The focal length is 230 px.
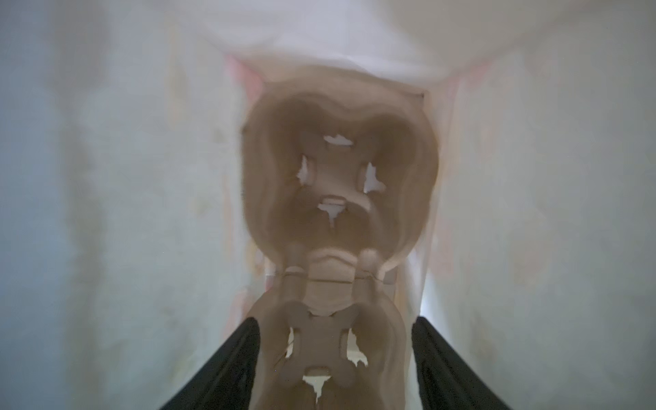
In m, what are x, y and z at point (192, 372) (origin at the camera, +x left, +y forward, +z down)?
(0.108, 0.172, 0.122)

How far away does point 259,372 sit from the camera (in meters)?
0.088

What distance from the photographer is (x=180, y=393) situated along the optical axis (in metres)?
0.059

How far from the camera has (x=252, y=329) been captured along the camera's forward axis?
87 mm

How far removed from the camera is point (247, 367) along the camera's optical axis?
84mm

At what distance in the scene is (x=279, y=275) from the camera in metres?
0.076

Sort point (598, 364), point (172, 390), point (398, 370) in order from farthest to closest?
point (172, 390)
point (398, 370)
point (598, 364)

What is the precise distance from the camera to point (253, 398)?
0.091m

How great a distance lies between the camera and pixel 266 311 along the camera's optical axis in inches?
2.76

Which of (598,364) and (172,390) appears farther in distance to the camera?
(172,390)

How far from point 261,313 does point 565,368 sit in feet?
0.274

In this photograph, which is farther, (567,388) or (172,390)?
(172,390)

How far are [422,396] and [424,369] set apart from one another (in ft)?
0.035

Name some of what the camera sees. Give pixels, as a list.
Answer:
- brown pulp carrier (337, 178)

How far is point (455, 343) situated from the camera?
95 mm

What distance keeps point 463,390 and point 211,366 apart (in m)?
0.070

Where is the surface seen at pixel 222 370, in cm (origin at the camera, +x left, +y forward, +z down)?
(3.3, 6.6, 4.6)
